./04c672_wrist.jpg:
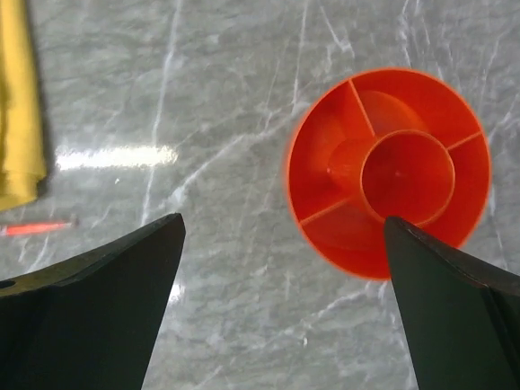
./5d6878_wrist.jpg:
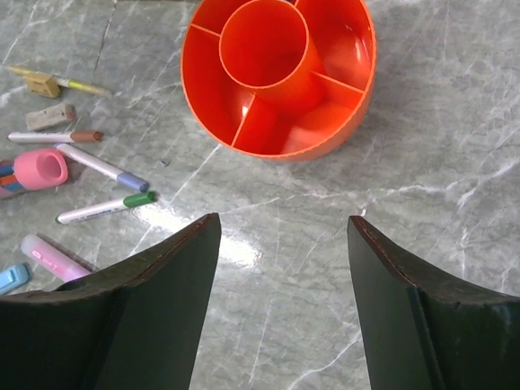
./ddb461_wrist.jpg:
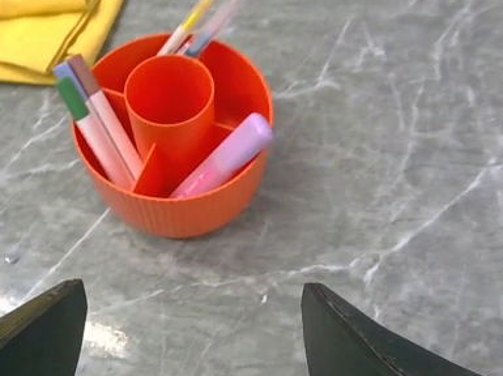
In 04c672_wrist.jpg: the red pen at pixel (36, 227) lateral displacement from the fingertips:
left: 22.2 cm
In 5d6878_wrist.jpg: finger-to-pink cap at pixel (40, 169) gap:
34.4 cm
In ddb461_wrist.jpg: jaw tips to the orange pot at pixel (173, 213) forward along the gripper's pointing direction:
16.0 cm
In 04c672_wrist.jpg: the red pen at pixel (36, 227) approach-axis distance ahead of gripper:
8.0 cm
